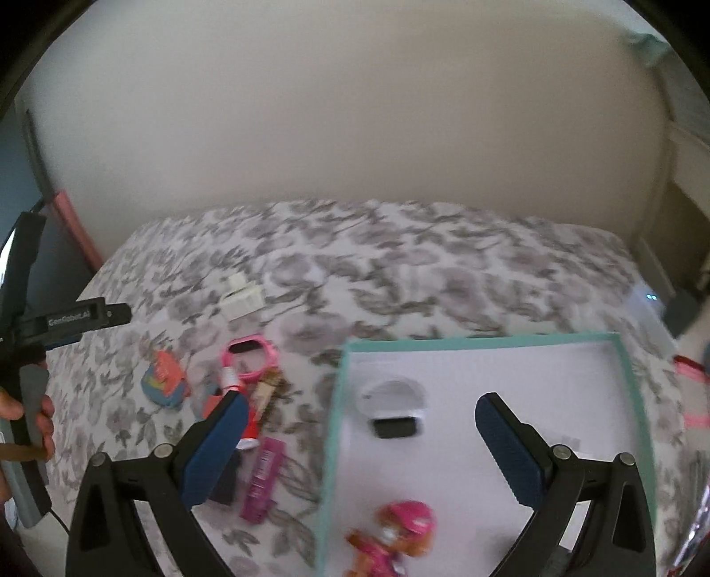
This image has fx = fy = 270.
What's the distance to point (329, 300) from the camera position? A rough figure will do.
About 0.31 metres from the camera.
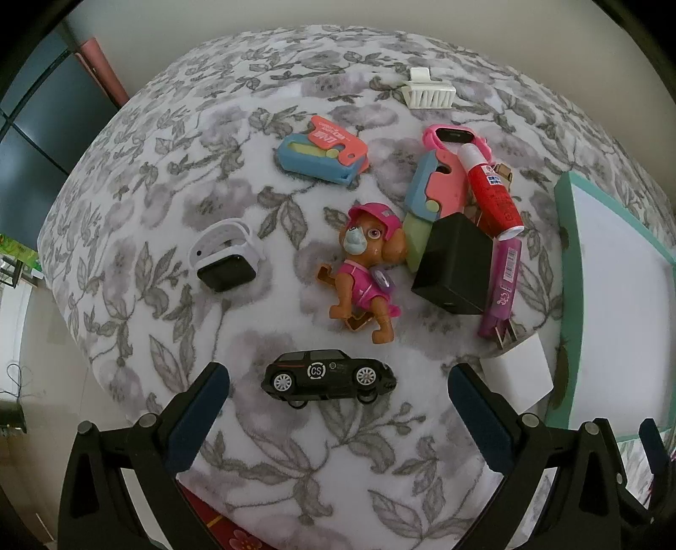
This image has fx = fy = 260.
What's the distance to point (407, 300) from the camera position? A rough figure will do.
About 0.17 metres from the camera.
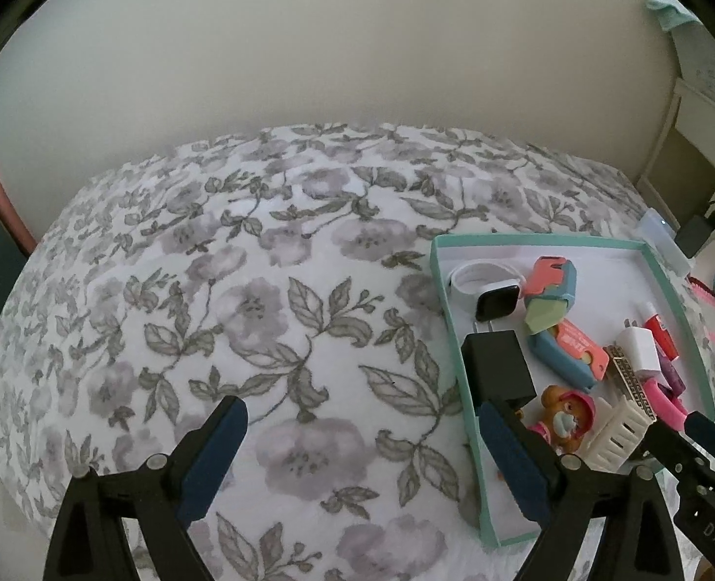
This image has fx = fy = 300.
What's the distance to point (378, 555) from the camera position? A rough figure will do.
About 0.13 metres from the camera.
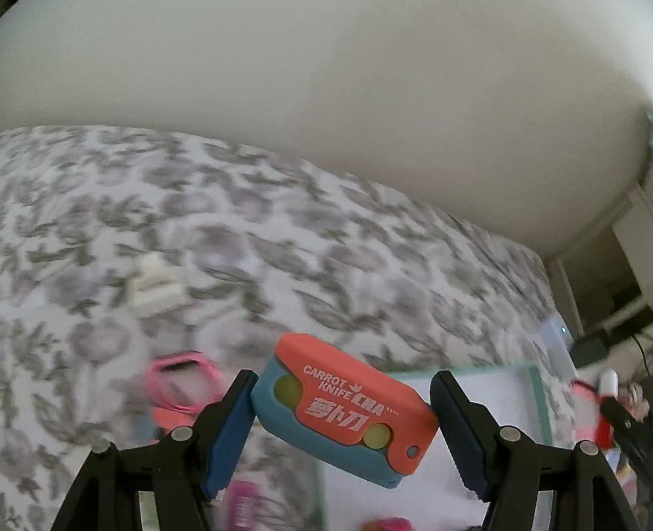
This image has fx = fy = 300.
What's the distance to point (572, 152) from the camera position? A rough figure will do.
About 0.36 metres from the camera.
